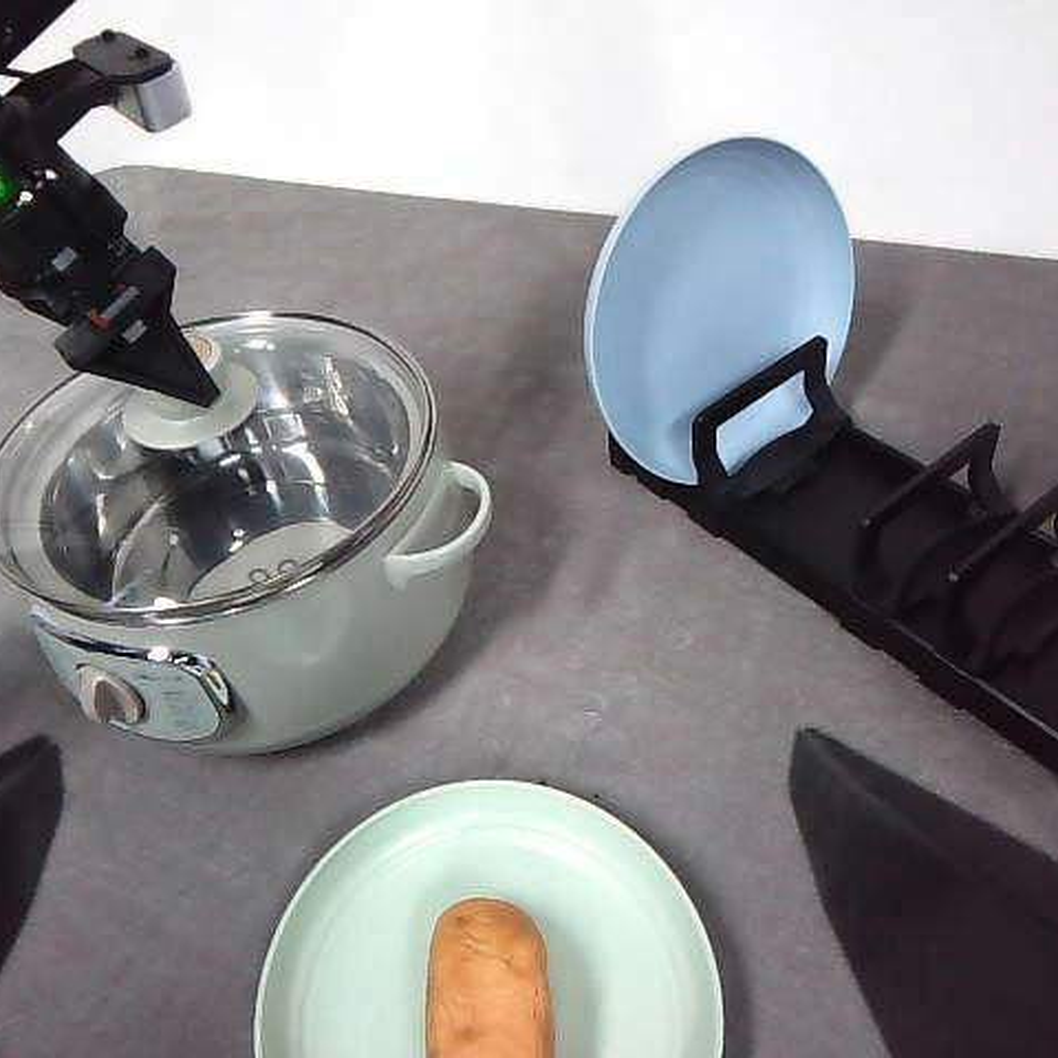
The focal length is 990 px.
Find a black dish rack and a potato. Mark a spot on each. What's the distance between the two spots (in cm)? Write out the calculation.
Black dish rack: at (904, 563), depth ~ 54.8 cm
Potato: at (490, 975), depth ~ 40.7 cm
Offset across the image ~ 28.6 cm
Depth offset = 54.8 - 40.7 = 14.1 cm
Straight-line distance = sqrt(offset across the image**2 + depth offset**2) = sqrt(28.6**2 + 14.1**2) = 31.9 cm
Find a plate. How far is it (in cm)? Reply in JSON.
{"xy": [344, 951], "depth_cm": 46.9}
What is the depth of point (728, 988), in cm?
43.9
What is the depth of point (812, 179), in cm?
58.7
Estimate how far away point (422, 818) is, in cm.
49.8
